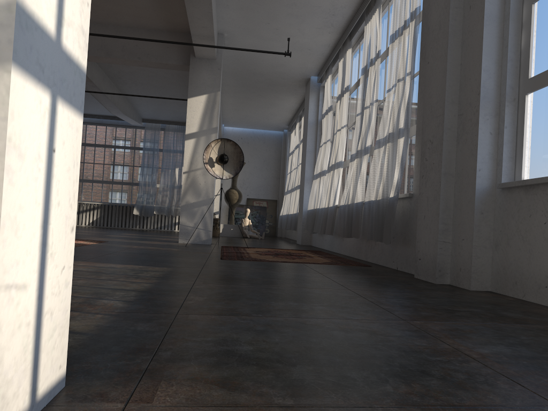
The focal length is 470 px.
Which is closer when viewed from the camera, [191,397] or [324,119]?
[191,397]

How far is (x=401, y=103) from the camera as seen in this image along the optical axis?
5.55m

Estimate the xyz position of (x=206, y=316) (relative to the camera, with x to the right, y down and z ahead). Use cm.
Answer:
(-40, 46, 217)

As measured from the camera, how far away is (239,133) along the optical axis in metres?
17.8

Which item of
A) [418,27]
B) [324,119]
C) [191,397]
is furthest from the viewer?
[324,119]

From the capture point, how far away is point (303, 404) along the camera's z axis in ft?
3.81

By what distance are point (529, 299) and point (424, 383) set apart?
2.34 m

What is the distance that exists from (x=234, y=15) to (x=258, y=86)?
410cm

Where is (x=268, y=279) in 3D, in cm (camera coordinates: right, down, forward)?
(-20, 51, 379)

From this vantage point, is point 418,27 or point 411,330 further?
point 418,27

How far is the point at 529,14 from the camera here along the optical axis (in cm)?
371

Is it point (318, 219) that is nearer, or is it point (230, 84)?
point (318, 219)

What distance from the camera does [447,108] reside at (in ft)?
13.8

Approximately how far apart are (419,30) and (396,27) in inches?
19.3

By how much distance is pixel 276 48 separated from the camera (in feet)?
31.2

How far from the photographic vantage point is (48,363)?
107 cm

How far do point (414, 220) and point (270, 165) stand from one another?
1324 centimetres

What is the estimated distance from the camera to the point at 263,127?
17257mm

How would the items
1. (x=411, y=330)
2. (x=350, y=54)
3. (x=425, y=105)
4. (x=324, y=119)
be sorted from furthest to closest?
(x=324, y=119) > (x=350, y=54) > (x=425, y=105) > (x=411, y=330)

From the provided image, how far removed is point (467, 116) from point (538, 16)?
884mm

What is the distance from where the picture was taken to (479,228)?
3825mm

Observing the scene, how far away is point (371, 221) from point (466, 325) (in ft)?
11.4

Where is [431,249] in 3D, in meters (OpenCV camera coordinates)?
(1.24, 0.31, 4.29)
